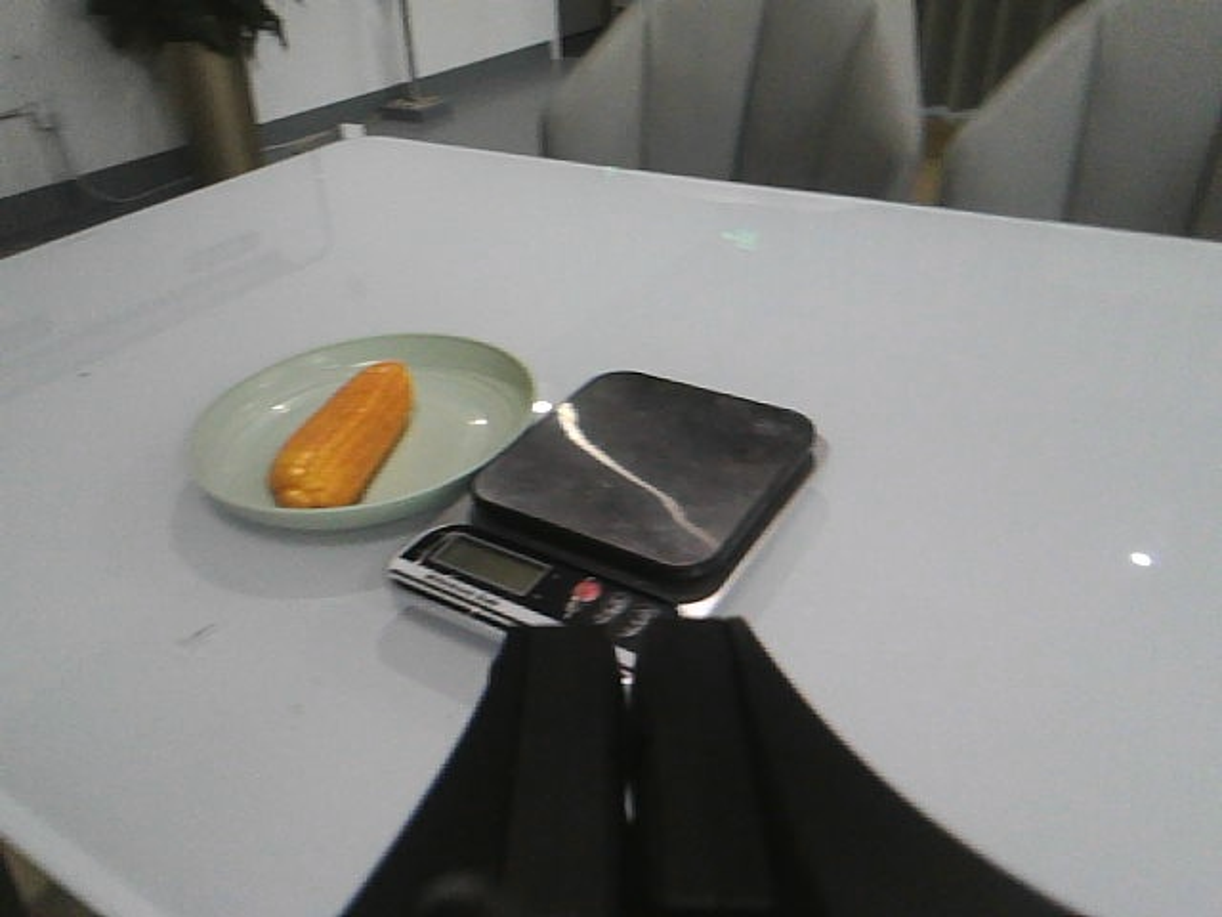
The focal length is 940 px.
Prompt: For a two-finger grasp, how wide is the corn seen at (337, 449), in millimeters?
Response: 46 mm

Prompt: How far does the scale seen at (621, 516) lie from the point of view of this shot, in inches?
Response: 16.9 in

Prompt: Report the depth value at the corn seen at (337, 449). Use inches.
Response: 19.2 in

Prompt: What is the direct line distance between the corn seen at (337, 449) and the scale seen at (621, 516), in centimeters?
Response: 16.1 cm

